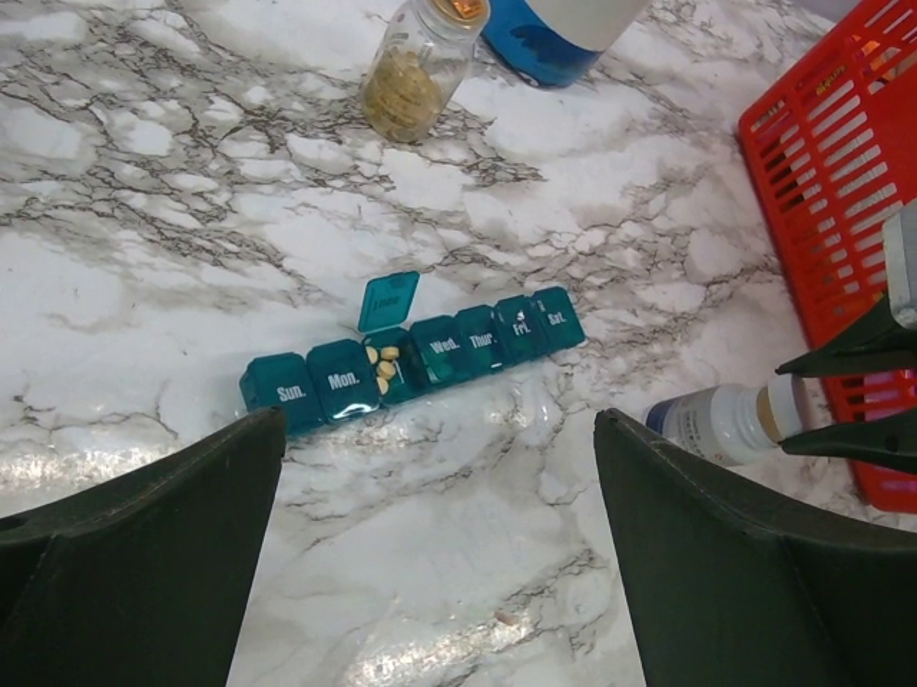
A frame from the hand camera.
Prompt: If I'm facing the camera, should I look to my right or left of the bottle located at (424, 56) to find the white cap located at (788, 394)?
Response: left

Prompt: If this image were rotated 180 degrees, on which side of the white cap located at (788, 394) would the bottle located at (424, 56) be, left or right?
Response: right

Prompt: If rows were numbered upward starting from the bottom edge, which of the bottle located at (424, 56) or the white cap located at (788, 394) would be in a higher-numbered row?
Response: the bottle

